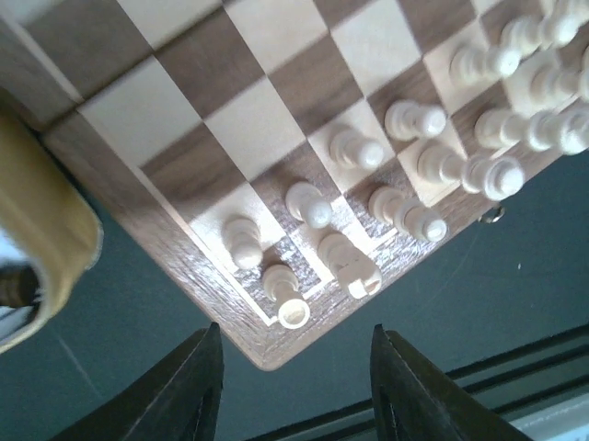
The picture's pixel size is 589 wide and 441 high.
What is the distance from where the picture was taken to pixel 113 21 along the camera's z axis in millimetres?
124

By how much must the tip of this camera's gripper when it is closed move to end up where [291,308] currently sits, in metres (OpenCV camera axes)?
(-0.003, 0.000, 0.044)

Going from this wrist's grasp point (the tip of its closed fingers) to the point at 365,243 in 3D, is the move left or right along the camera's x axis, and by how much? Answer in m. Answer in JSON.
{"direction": "right", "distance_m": 0.033}

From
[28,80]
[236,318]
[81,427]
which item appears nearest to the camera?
[81,427]

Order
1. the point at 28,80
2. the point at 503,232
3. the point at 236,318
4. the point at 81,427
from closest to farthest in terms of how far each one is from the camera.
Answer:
1. the point at 81,427
2. the point at 28,80
3. the point at 236,318
4. the point at 503,232

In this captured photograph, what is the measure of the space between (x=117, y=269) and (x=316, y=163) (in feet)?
0.354

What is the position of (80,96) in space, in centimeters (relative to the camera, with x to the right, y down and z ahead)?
(-7.7, -4.5, 12.8)

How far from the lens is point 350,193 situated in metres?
0.164

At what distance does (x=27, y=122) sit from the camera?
128mm

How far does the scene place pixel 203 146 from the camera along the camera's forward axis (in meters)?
0.143

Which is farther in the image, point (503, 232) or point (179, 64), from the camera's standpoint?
point (503, 232)

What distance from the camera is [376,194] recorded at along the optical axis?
16.3cm

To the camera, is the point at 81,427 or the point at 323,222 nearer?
the point at 81,427

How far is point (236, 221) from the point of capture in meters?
0.153

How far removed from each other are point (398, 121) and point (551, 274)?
175mm

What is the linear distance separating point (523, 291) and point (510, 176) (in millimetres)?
151

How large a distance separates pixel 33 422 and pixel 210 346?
171 millimetres

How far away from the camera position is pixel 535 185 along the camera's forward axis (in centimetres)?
21.6

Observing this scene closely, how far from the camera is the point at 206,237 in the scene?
154 millimetres

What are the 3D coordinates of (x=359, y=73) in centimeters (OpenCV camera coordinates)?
(2.6, -6.2, 14.9)

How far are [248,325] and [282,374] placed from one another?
6.0cm

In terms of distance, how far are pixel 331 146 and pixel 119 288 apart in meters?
0.123

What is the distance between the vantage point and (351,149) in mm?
139

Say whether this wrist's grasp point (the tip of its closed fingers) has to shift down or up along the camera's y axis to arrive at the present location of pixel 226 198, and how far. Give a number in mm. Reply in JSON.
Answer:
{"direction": "up", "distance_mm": 43}

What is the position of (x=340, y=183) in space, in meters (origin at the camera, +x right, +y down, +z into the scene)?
(0.020, -0.018, 0.161)

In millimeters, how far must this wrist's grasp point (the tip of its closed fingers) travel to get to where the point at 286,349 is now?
89

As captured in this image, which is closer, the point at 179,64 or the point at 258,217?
the point at 179,64
